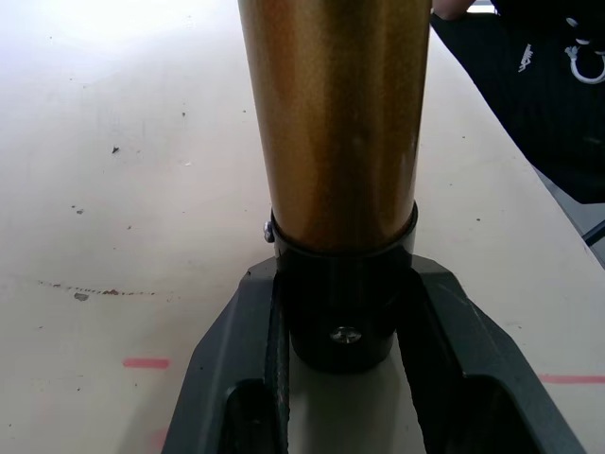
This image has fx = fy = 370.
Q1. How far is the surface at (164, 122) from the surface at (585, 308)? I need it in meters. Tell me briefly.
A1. ~0.181m

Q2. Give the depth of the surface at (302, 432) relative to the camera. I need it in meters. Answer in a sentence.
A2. The surface at (302, 432) sits about 0.084m away.

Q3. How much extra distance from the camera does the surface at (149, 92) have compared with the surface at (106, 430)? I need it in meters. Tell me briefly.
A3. Roughly 0.112m.

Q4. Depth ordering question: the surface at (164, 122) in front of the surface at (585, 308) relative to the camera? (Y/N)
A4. N.

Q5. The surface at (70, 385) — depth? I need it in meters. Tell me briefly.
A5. Around 0.092m.

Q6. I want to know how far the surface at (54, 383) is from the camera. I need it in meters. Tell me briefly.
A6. 0.092m or so.

